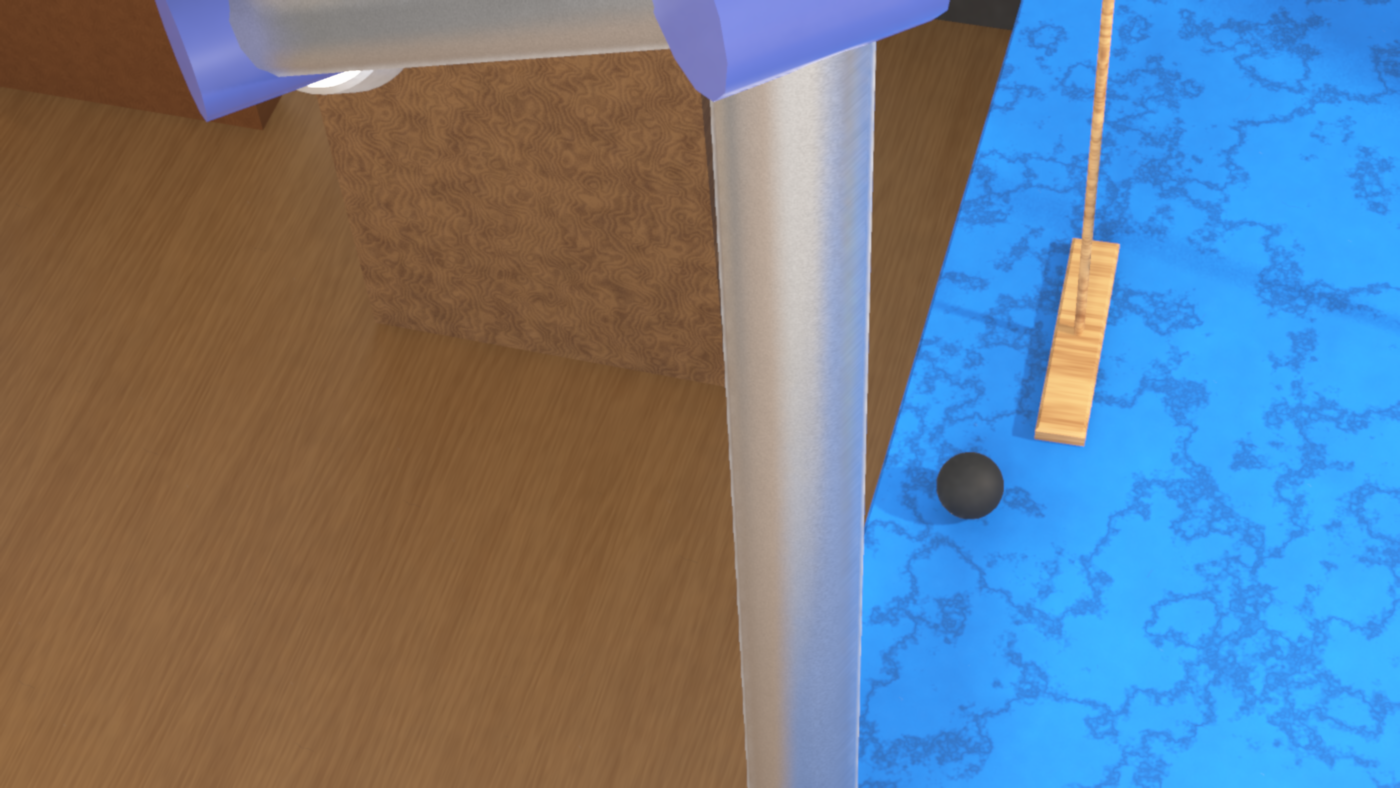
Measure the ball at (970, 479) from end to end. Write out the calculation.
Physical size ≈ 3.9 cm
Edges: (970, 452), (970, 519)
Size in pixels = 519 - 452 = 67 px
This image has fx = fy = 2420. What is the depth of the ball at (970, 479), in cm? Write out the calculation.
Distance = focal length · physical size / size in pixels = 2420 · 3.9 / 67 = 140.9 cm
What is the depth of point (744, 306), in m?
0.75
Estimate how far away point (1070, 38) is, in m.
1.68
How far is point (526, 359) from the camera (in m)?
2.76
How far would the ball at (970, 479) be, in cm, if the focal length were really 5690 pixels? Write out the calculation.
Distance = focal length · physical size / size in pixels = 5690 · 3.9 / 67 = 331.2 cm
